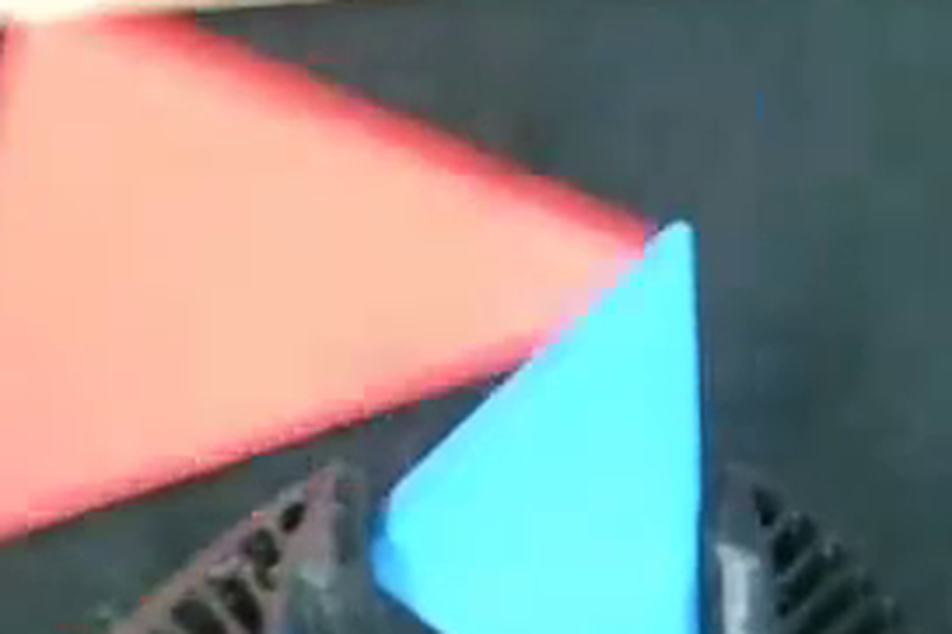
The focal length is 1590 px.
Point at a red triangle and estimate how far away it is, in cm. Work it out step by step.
Location: (211, 257)
Endpoints: (134, 23), (275, 445)
Apparent size = sqrt((275 - 134)^2 + (445 - 23)^2) = 445 px
Actual size ≈ 4.9 cm
Depth = focal length * actual size / apparent size = 1590 * 4.9 / 445 = 17.5 cm
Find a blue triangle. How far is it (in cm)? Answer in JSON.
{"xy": [537, 537], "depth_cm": 15.4}
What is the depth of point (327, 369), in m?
0.173
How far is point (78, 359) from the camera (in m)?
0.171
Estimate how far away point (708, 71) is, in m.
0.168
